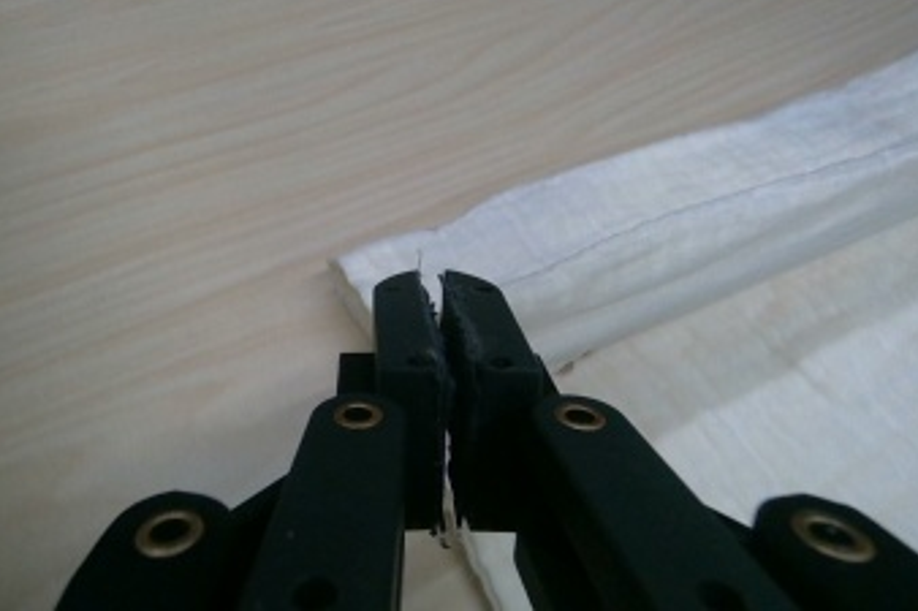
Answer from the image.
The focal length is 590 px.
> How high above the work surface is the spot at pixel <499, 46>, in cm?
Measured up from the work surface, the spot at pixel <499, 46> is at 0.0 cm.
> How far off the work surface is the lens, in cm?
The lens's height over the work surface is 14.9 cm.
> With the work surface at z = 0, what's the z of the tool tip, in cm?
To bring its tips level with the work surface, the hand must descend 5.6 cm.
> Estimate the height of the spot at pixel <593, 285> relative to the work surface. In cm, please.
Measured up from the work surface, the spot at pixel <593, 285> is at 1.7 cm.
